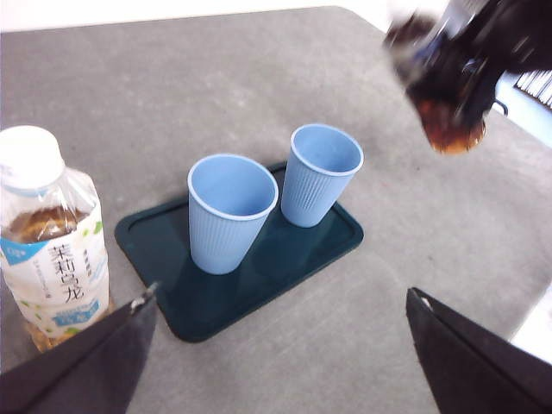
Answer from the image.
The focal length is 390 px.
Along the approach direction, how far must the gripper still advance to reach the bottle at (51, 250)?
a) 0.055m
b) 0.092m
b)
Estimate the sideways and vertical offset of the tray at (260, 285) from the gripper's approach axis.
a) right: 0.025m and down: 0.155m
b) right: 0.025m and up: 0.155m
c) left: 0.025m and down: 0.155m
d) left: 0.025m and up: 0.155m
c)
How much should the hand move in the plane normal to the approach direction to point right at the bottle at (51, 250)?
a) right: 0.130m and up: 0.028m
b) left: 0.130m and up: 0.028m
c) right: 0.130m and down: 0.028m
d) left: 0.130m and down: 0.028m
d)
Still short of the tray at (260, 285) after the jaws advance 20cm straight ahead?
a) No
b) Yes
b)
